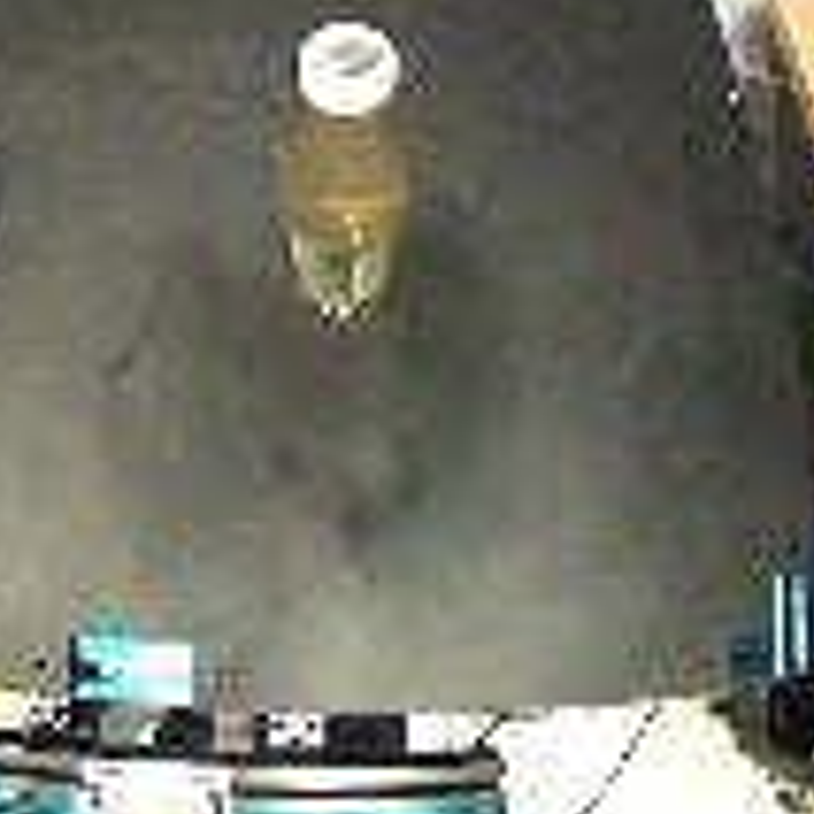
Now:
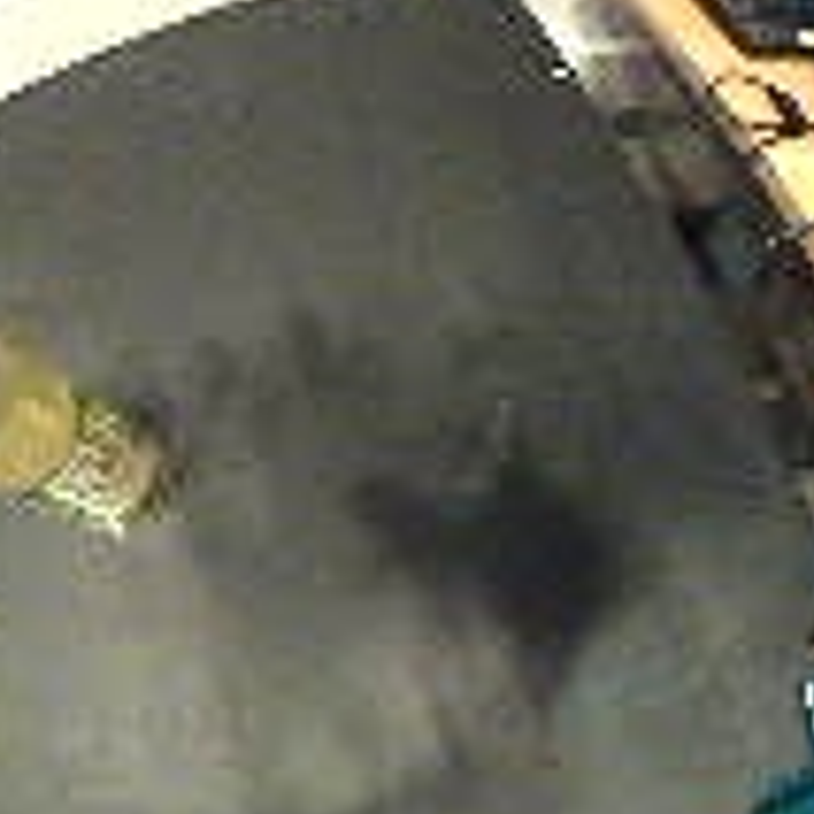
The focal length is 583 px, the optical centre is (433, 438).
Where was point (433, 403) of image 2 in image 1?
[600, 302]
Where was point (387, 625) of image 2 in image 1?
[537, 448]
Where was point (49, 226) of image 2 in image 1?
[276, 29]
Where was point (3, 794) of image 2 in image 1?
[146, 520]
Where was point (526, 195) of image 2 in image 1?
[688, 178]
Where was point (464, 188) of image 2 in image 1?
[647, 152]
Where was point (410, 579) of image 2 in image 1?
[560, 420]
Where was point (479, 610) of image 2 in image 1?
[602, 456]
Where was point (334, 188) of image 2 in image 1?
[549, 107]
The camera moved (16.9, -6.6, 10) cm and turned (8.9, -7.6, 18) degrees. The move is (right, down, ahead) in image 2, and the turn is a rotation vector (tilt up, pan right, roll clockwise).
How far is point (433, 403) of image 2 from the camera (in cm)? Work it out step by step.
In image 1: (600, 302)
Lens distortion: small
With the camera's turn undone = (600, 302) rotated by (-8.9, 7.6, -18) degrees = (642, 333)
Parallax in x = 642 − 433 = 209 px
Pixels from centre = 642 − 433 = 209 px
Depth = (focal length × move right − pixels from centre × move ahead) ÷ parallax = (583 × 16.9 − 209 × 10) ÷ 209 = (9852.7 − 2090) ÷ 209 = 7762.7 ÷ 209 = 37.1 cm
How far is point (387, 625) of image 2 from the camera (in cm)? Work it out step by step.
In image 1: (537, 448)
Lens distortion: small
With the camera's turn undone = (537, 448) rotated by (-8.9, 7.6, -18) degrees = (632, 493)
Parallax in x = 632 − 387 = 245 px
Pixels from centre = 632 − 433 = 199 px
Depth = (focal length × move right − pixels from centre × move ahead) ÷ parallax = (583 × 16.9 − 199 × 10) ÷ 245 = (9852.7 − 1990) ÷ 245 = 7862.7 ÷ 245 = 32.1 cm
